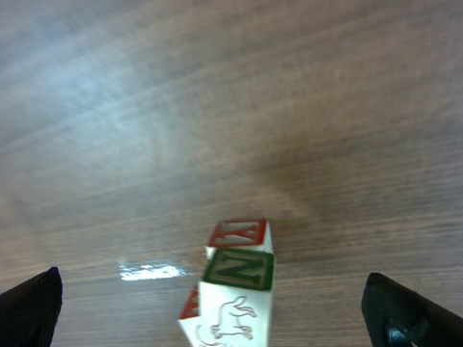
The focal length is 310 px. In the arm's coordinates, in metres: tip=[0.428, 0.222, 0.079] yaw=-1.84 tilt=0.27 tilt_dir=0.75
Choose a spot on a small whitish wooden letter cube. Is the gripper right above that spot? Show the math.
Small whitish wooden letter cube: pixel (237, 279)
Going straight down, the gripper lands at: (248, 189)
Error right in the image ≈ 0.003 m
Error up in the image ≈ -0.022 m
Image right, in the arm's axes = (cos(yaw), sin(yaw)) = (cos(-1.84), sin(-1.84)) = (-0.266, -0.964)
Image up, in the arm's axes = (-sin(yaw), cos(yaw)) = (0.964, -0.266)
Move = error right × image right + error up × image up = 0.003 × (-0.266, -0.964) + (-0.022) × (0.964, -0.266) = (-0.022, 0.003) m
Target = tip + move = (0.428, 0.222) + (-0.022, 0.003) = (0.406, 0.225) m
Distance to move = √((-0.022)² + 0.003²) = 0.022 m
Lined up (within 0.02 m)? 0.022 ≥ 0.02, so no
